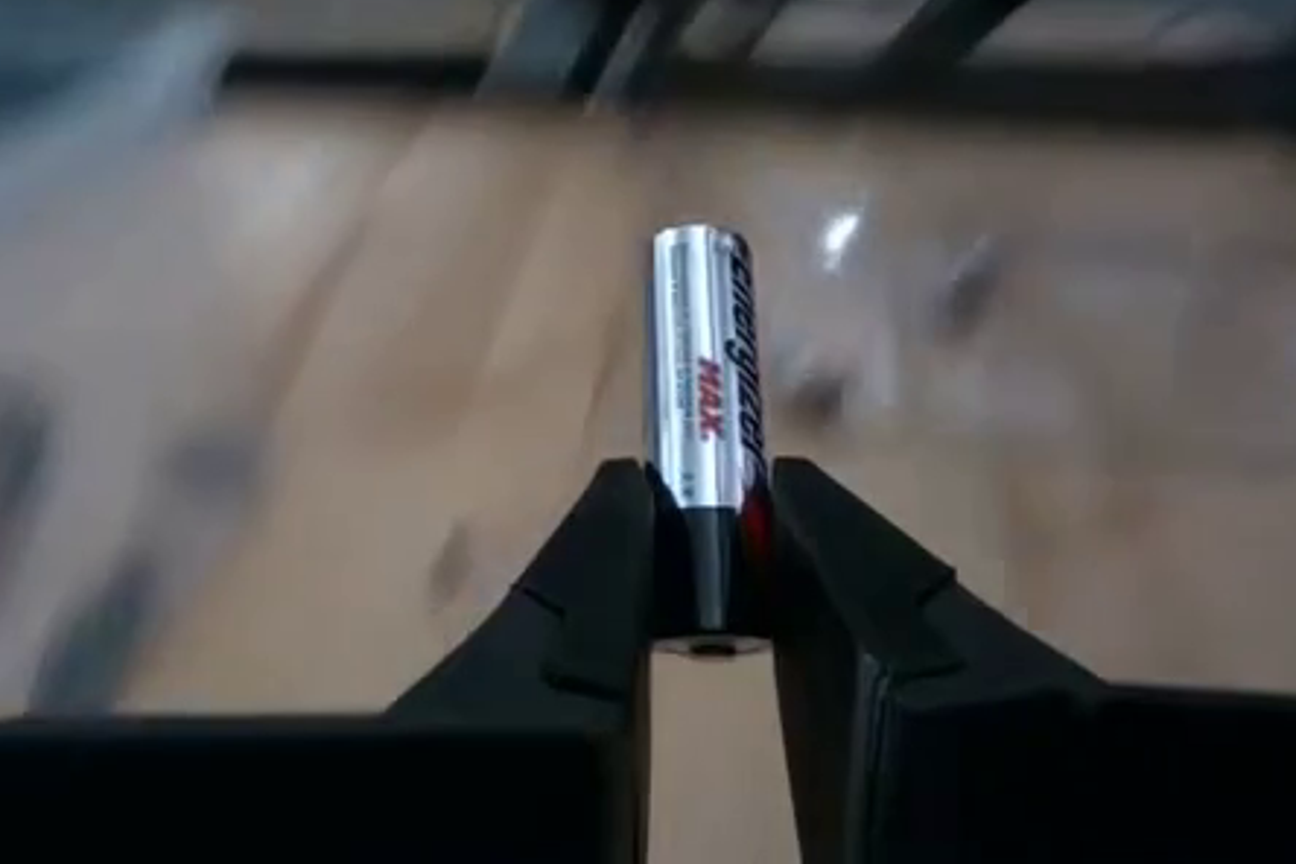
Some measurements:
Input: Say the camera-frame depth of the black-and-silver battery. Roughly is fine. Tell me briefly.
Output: It's about 4 in away.
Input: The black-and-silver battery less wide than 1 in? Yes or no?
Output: yes
